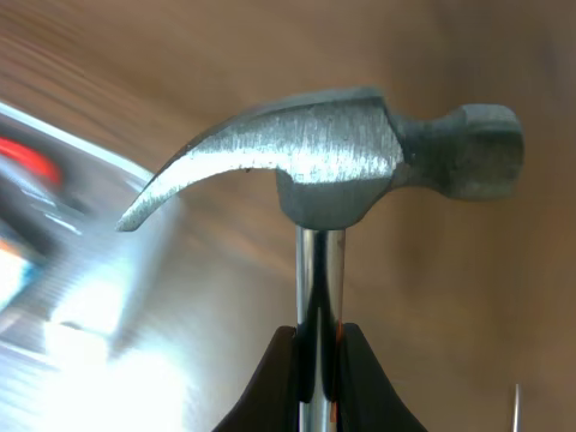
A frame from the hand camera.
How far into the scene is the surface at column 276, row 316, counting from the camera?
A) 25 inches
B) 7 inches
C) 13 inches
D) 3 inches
C) 13 inches
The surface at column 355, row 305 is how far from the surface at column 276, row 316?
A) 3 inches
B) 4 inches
A) 3 inches
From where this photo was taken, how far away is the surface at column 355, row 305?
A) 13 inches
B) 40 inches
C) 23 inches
A) 13 inches
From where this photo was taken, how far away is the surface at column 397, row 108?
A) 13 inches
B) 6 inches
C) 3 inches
A) 13 inches
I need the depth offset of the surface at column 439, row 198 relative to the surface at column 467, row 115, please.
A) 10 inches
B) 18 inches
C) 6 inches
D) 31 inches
A) 10 inches
